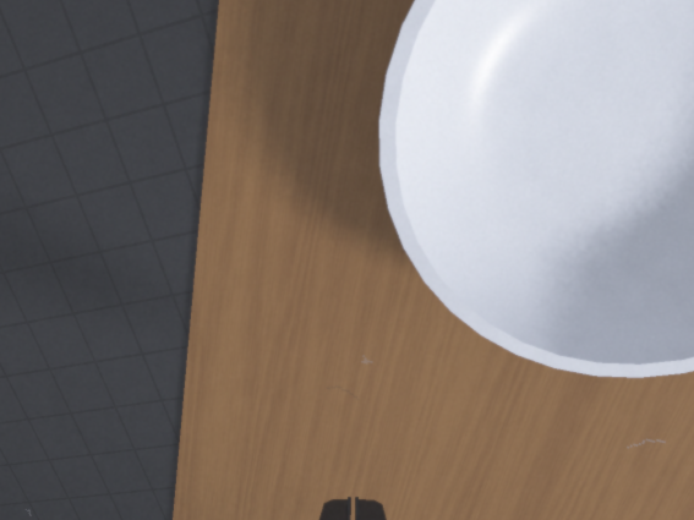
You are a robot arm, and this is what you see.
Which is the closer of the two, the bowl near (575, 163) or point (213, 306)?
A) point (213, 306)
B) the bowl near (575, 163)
B

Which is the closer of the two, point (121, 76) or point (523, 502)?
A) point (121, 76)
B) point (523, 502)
A

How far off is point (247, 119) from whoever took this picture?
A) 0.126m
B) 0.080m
A

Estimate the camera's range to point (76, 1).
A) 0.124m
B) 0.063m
A

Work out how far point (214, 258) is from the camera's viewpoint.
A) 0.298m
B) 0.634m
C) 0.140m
C

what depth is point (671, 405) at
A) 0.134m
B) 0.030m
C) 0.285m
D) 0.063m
A

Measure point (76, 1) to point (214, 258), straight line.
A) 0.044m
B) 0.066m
B

